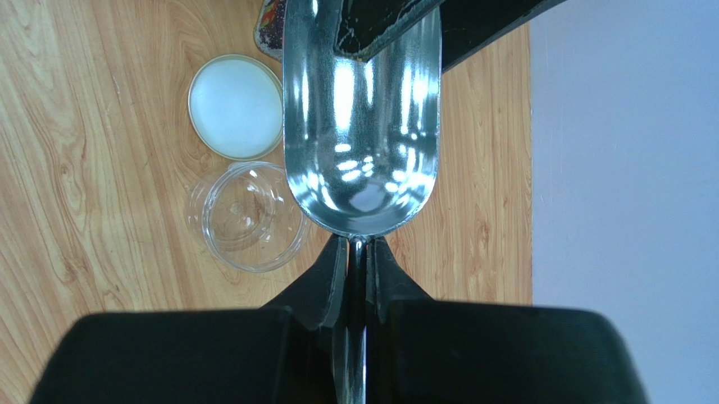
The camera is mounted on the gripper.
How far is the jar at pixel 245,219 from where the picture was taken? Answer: About 32.3 centimetres
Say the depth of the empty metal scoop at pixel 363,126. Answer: About 12.1 centimetres
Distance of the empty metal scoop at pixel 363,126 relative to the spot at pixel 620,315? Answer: About 66.5 centimetres
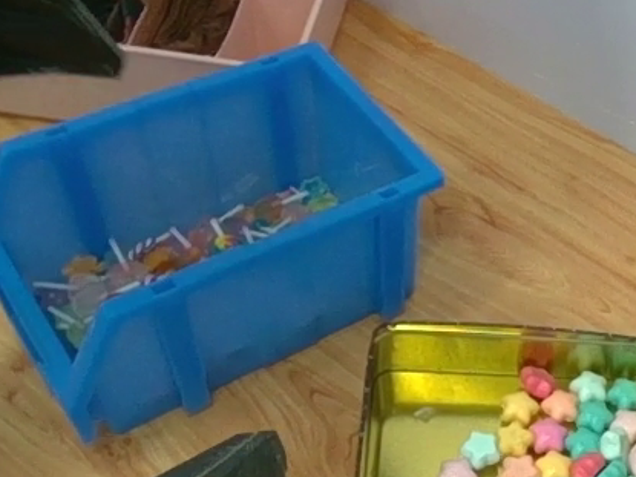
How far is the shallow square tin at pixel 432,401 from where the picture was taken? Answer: About 61.0 centimetres
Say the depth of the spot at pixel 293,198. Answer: About 73.2 centimetres
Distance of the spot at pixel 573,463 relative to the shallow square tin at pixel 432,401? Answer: About 10.0 centimetres
